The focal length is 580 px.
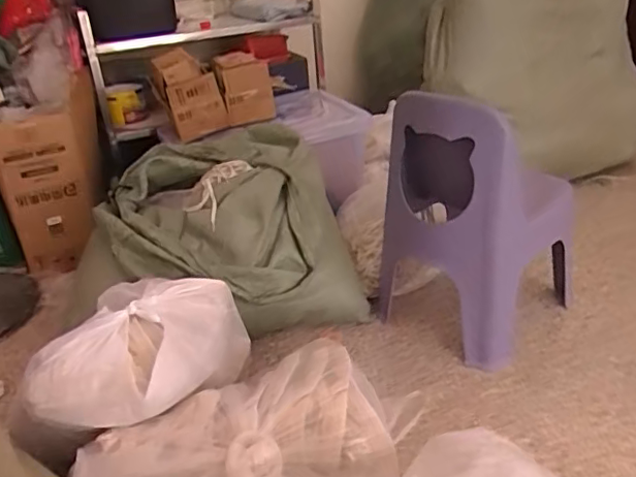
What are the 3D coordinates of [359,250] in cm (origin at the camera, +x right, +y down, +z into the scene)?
(10.2, 2.9, 140.7)

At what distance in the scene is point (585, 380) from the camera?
1.200 metres

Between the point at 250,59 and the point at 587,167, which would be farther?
the point at 587,167

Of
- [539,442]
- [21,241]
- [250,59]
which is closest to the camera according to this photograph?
[539,442]

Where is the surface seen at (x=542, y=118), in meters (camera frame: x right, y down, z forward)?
(0.635, -0.340, 1.634)

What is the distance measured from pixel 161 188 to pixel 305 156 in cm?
37.0

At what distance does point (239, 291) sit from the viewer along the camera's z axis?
125.9 cm

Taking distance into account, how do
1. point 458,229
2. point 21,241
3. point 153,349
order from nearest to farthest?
point 153,349
point 458,229
point 21,241

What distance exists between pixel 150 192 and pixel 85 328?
1.946ft

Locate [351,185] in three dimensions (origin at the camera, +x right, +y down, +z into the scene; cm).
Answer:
(9.9, -15.7, 170.5)

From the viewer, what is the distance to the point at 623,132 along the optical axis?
72.46 inches

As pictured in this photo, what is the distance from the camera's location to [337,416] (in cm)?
85.9

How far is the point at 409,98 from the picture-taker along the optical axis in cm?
108.2

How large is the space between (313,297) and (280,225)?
186mm

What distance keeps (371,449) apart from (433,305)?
0.647 metres

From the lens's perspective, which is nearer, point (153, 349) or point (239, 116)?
point (153, 349)

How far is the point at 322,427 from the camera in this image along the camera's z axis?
2.782 ft

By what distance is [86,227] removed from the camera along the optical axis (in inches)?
65.03

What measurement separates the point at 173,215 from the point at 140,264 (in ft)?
0.442

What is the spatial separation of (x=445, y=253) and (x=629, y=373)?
457 mm

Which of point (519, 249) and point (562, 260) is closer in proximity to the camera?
point (519, 249)

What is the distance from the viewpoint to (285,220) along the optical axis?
1300 mm

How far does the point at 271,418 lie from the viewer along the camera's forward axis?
860 mm
